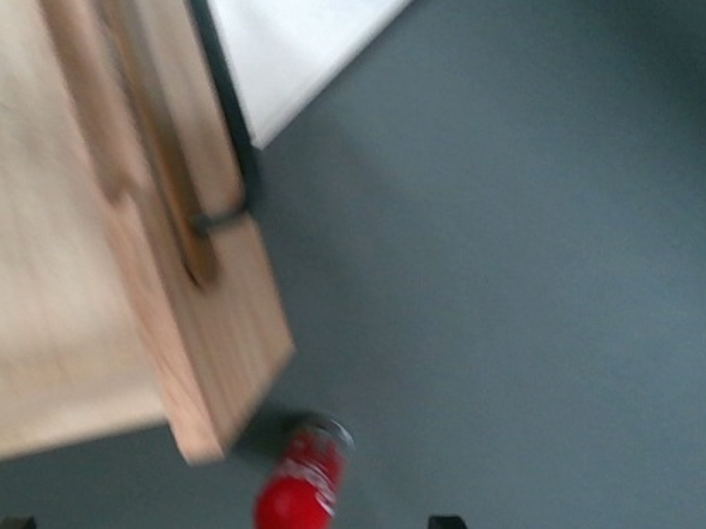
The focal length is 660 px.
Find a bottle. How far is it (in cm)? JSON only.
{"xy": [296, 504], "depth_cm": 43.3}
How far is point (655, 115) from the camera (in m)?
0.447
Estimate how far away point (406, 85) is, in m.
0.479
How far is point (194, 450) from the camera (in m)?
0.231
